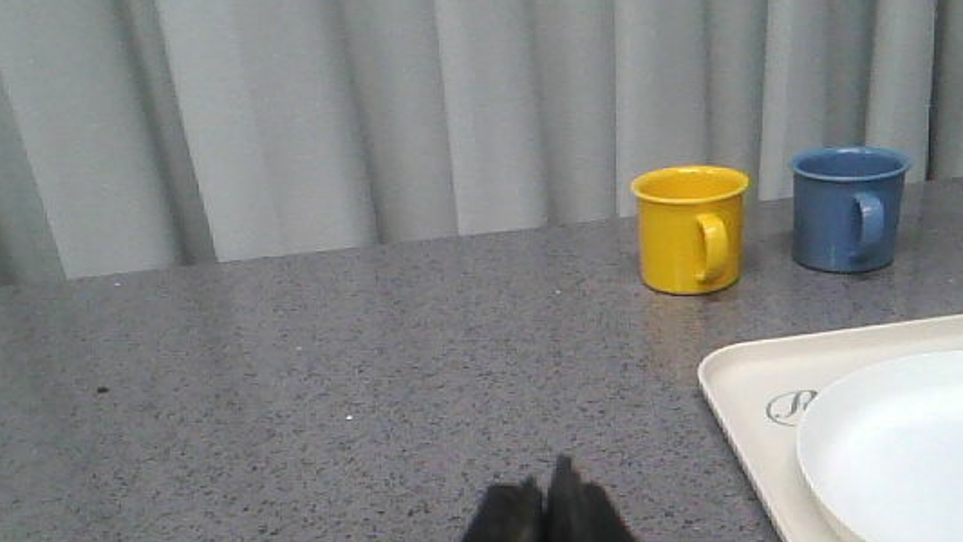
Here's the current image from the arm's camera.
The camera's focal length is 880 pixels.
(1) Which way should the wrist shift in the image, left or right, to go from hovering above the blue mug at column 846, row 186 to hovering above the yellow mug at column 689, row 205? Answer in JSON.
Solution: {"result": "left"}
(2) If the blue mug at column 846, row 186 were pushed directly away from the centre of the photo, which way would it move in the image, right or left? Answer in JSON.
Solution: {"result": "right"}
